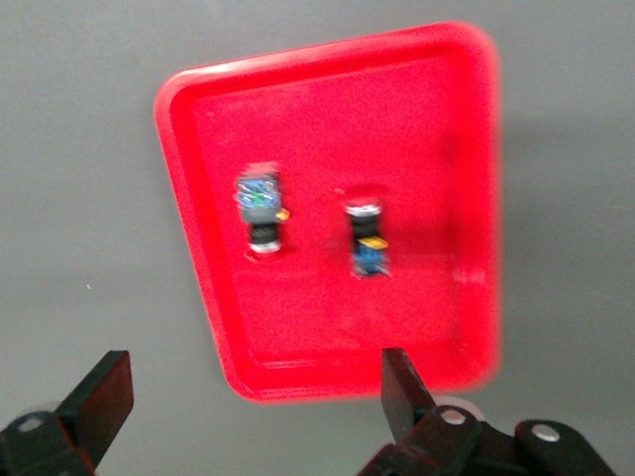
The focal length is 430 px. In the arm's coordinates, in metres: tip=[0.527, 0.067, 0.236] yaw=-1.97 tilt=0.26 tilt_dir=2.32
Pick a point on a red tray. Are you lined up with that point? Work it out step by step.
Red tray: at (385, 117)
Going straight down, the gripper lands at: (301, 200)
Offset right in the image ≈ 0.071 m
Offset up in the image ≈ 0.074 m
Image right, in the arm's axes = (cos(yaw), sin(yaw)) = (cos(-1.97), sin(-1.97)) = (-0.389, -0.921)
Image up, in the arm's axes = (-sin(yaw), cos(yaw)) = (0.921, -0.389)
Move = offset right × image right + offset up × image up = 0.071 × (-0.389, -0.921) + 0.074 × (0.921, -0.389) = (0.041, -0.094) m
Goal = tip + move = (0.527, 0.067) + (0.041, -0.094) = (0.568, -0.027) m
Distance to move = √(0.041² + (-0.094)²) = 0.103 m
Lined up (within 0.02 m)? 0.103 ≥ 0.02, so no
